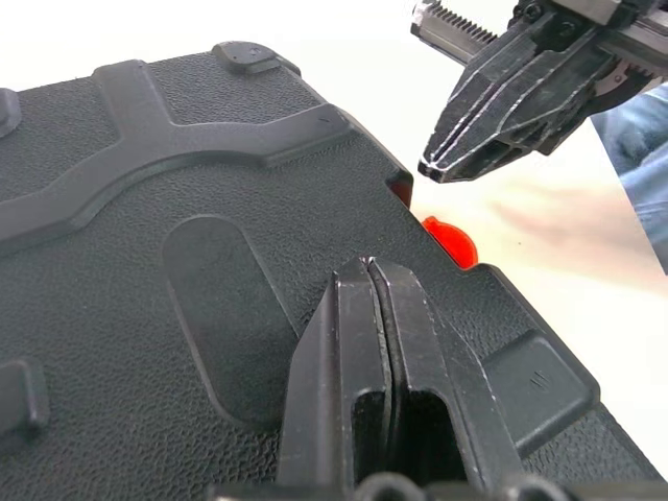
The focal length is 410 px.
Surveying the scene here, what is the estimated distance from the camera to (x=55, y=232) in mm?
103

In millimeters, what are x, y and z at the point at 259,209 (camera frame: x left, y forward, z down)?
(21, 116, -12)

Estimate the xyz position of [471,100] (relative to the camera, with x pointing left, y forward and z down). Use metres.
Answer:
(-0.036, 0.109, -0.040)

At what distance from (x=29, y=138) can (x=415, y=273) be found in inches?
4.93

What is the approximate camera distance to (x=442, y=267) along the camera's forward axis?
105 mm

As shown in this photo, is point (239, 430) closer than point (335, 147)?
Yes

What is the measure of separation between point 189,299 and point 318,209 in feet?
0.138

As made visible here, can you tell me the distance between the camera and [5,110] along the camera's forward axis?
13.2cm

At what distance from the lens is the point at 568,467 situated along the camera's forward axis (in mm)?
82

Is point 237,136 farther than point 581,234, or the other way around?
point 581,234

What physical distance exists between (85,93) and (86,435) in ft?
0.380

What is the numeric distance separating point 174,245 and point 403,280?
0.058 meters

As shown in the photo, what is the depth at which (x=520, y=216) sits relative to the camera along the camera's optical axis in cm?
19.4

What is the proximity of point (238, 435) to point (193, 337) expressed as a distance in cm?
2.4

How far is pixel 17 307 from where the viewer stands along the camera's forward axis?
0.307 feet

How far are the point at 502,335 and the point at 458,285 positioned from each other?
0.017 m

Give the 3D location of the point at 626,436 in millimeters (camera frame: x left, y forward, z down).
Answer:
(-63, 88, 40)

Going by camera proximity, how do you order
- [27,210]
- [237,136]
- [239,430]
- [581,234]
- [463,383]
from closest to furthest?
[463,383], [239,430], [27,210], [237,136], [581,234]

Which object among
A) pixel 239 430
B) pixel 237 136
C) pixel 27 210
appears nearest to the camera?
pixel 239 430

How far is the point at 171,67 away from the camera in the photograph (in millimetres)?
152

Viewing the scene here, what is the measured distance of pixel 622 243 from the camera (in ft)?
0.620

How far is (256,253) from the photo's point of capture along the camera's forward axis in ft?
0.352

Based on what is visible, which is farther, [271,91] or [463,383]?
[271,91]
